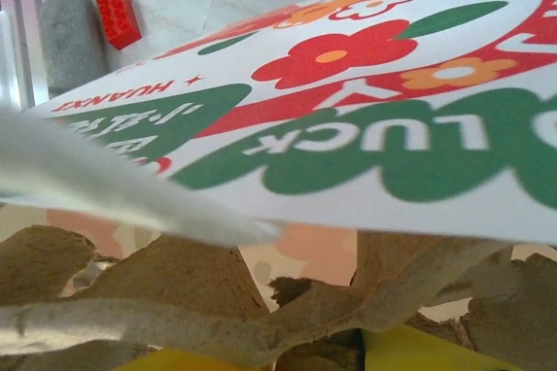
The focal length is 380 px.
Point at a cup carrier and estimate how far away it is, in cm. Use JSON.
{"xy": [311, 319], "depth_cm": 6.9}
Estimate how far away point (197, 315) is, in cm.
6.6
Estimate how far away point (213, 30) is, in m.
0.406
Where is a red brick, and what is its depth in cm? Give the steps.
Position in the image: (117, 14)
Opposite edges: (102, 23), (133, 12)
Span in the image = sqrt((133 - 102)^2 + (23 - 12)^2) = 33 px
True span ≈ 3.6 cm
Depth = focal length * true span / span in the image = 380 * 3.6 / 33 = 41.5 cm
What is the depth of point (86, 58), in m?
0.401
